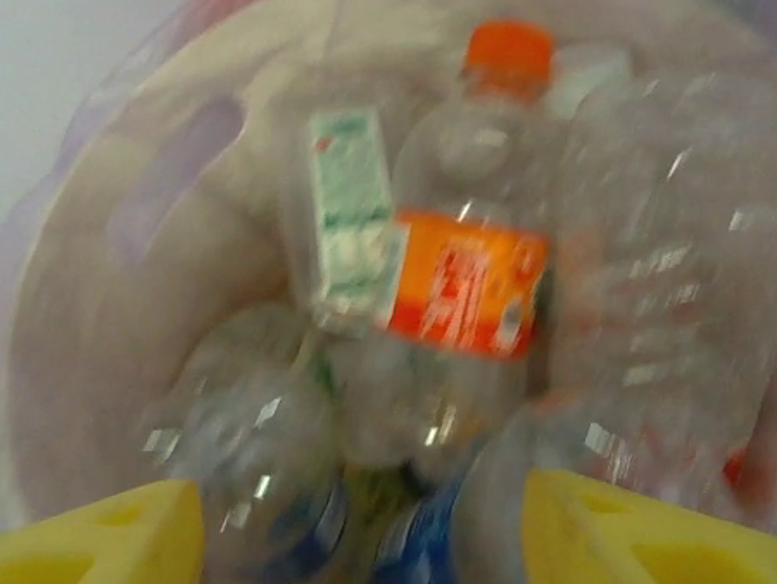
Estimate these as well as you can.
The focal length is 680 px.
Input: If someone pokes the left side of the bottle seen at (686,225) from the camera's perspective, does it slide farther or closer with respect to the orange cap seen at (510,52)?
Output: farther
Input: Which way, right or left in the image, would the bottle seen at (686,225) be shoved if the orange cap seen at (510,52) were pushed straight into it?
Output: right
